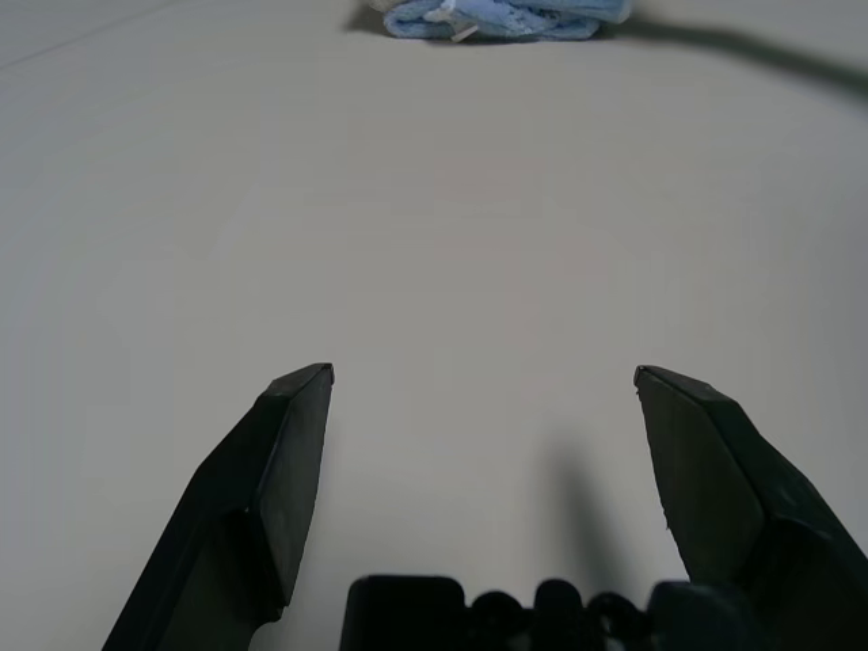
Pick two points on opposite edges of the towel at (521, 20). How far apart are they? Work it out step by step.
True size ≈ 19.3 cm
Opposite edges: (384, 20), (624, 20)
Size in pixels = 624 - 384 = 240 px
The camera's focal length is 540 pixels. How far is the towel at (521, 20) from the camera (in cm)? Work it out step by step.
Depth = focal length · true size / size in pixels = 540 · 19.3 / 240 = 43.4 cm
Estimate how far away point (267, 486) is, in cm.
7.8
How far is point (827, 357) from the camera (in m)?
0.195
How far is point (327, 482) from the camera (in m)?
0.154
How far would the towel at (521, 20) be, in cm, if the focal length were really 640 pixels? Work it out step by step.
Depth = focal length · true size / size in pixels = 640 · 19.3 / 240 = 51.5 cm
